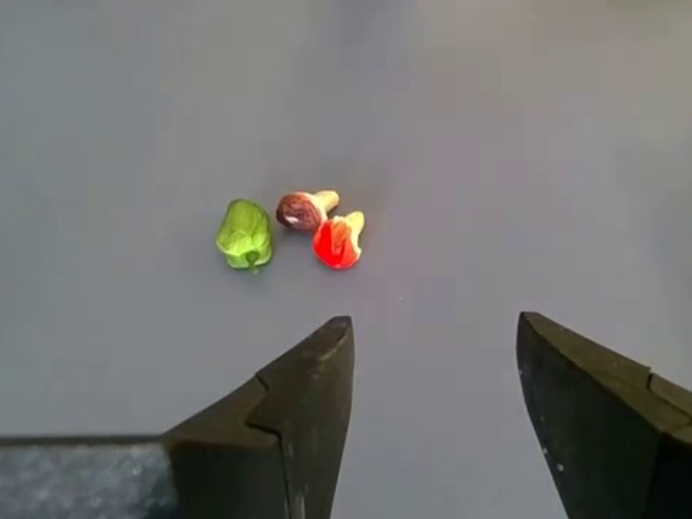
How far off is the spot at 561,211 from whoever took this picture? Somewhere near 0.261m.
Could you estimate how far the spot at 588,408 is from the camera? Close to 0.071m.
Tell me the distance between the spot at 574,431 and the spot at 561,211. The distance is about 0.211m.
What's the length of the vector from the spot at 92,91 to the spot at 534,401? Around 0.389m.
